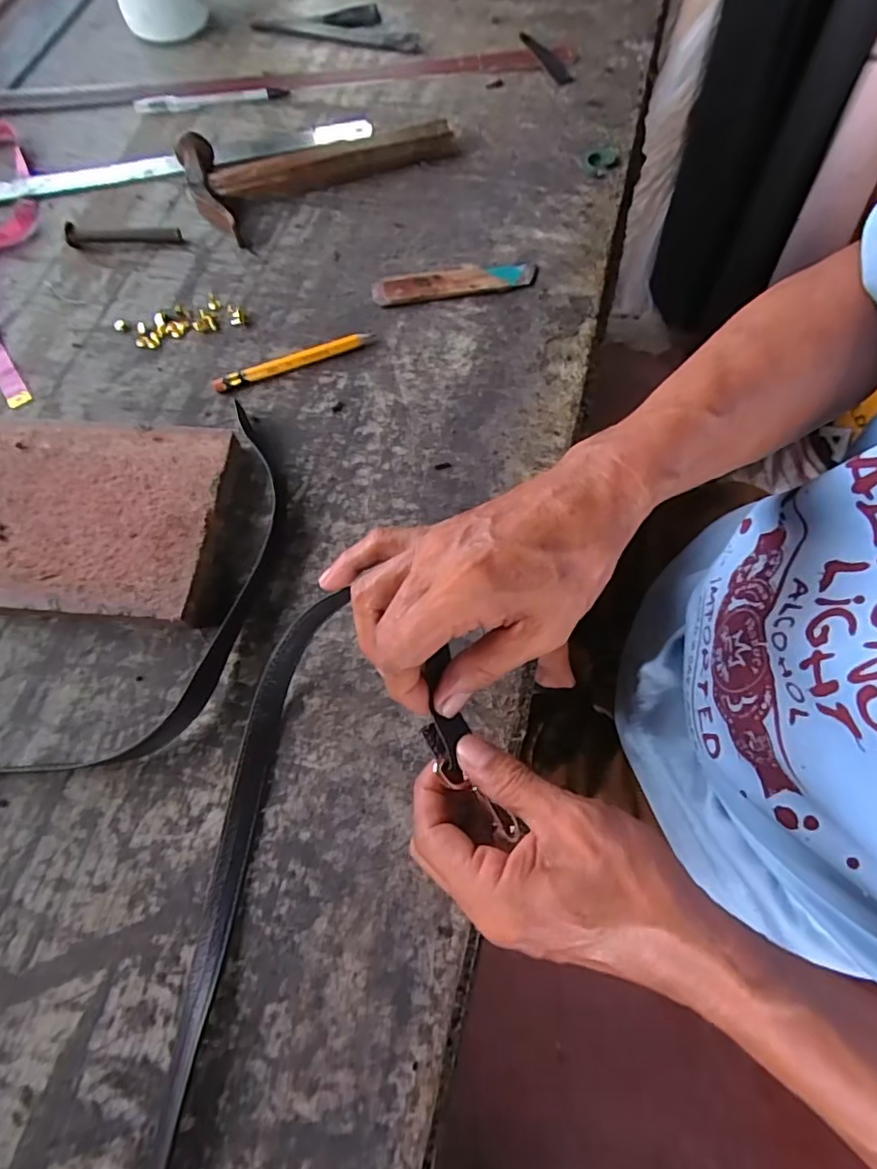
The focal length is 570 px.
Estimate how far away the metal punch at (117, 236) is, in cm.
48.5
